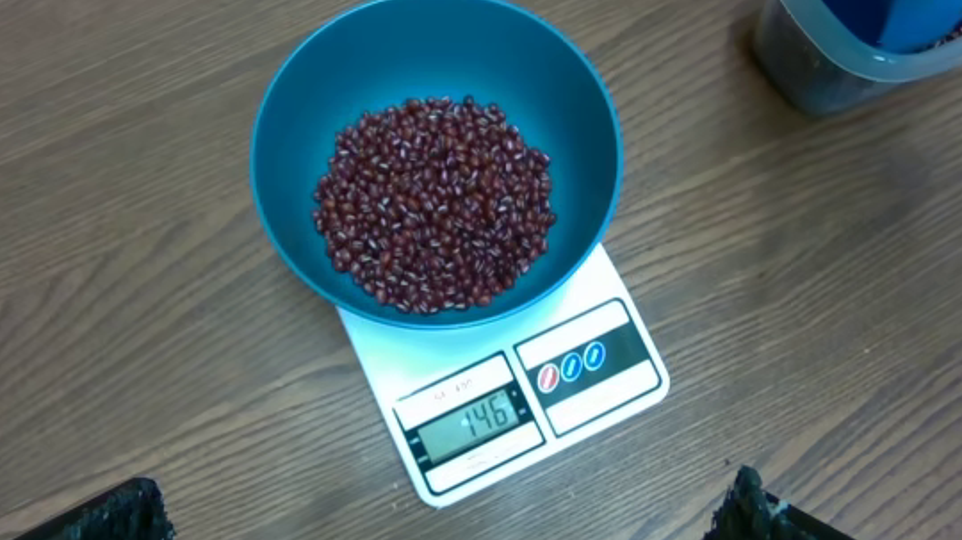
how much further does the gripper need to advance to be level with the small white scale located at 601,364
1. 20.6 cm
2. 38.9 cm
1.
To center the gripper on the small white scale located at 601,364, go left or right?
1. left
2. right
2.
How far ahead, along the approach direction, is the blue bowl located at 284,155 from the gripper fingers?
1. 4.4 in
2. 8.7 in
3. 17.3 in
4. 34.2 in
2.
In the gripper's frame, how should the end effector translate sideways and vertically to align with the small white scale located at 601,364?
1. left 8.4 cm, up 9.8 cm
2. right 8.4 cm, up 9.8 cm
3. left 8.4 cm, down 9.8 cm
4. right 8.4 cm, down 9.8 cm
4.
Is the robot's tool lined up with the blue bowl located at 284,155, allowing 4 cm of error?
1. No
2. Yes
1.
